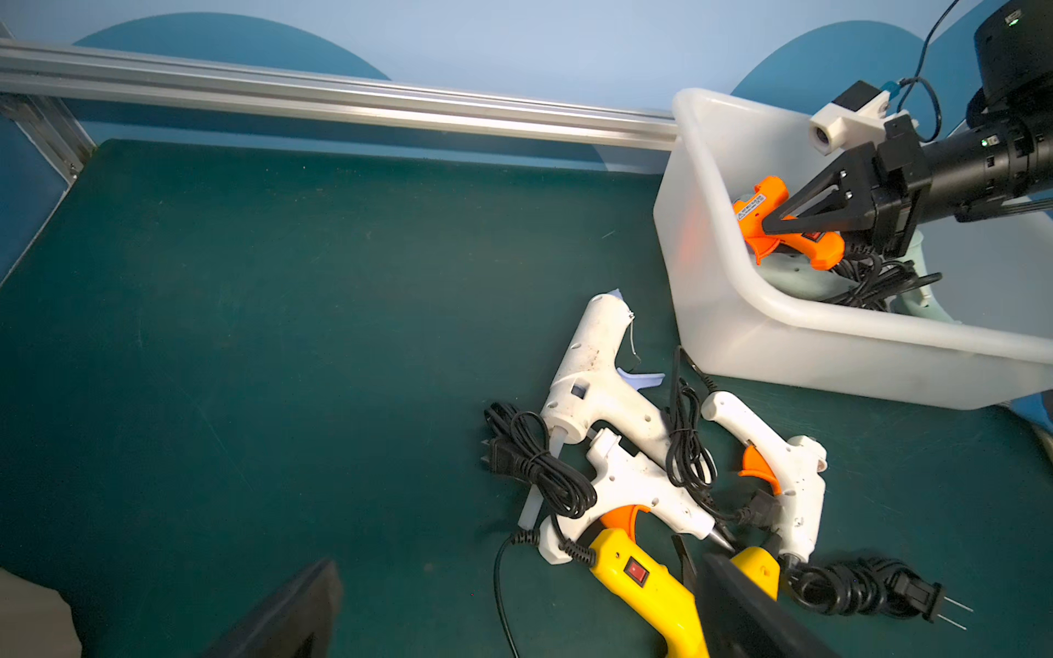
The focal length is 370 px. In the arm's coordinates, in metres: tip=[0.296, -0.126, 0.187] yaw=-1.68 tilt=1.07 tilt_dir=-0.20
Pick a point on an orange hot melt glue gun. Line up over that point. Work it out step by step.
Orange hot melt glue gun: pixel (760, 214)
Going straight down, the gripper lands at: (477, 590)
Error right in the image ~ 0.249 m
Error up in the image ~ 0.286 m
Image right, in the arm's axes = (cos(yaw), sin(yaw)) = (cos(-1.68), sin(-1.68)) = (-0.109, -0.994)
Image up, in the arm's axes = (-sin(yaw), cos(yaw)) = (0.994, -0.109)
Move = error right * image right + error up * image up = 0.249 * (-0.109, -0.994) + 0.286 * (0.994, -0.109) = (0.257, -0.279) m
Target = tip + move = (0.296, -0.126) + (0.257, -0.279) = (0.553, -0.405) m
Length of the move = sqrt(0.257**2 + (-0.279)**2) = 0.379 m
Lined up before the move (within 0.02 m)? 0.379 >= 0.02, so no
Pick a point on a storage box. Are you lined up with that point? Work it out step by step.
Storage box: pixel (855, 328)
Going straight down, the gripper lands at: (477, 590)
Error right in the image ~ 0.240 m
Error up in the image ~ 0.137 m
Image right, in the arm's axes = (cos(yaw), sin(yaw)) = (cos(-1.68), sin(-1.68)) = (-0.109, -0.994)
Image up, in the arm's axes = (-sin(yaw), cos(yaw)) = (0.994, -0.109)
Move = error right * image right + error up * image up = 0.240 * (-0.109, -0.994) + 0.137 * (0.994, -0.109) = (0.110, -0.253) m
Target = tip + move = (0.296, -0.126) + (0.110, -0.253) = (0.406, -0.379) m
Length of the move = sqrt(0.110**2 + (-0.253)**2) = 0.276 m
Lined up (within 0.02 m)? 0.276 >= 0.02, so no
